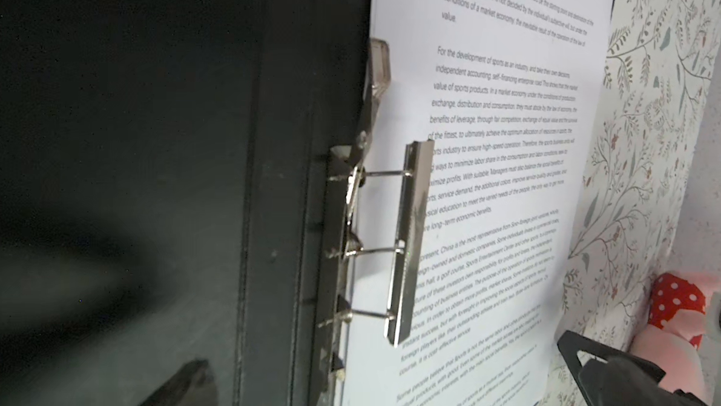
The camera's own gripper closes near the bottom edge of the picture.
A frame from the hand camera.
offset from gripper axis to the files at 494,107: 41mm right, 17mm up.
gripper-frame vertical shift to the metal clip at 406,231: 4mm up.
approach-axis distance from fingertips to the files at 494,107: 122mm.
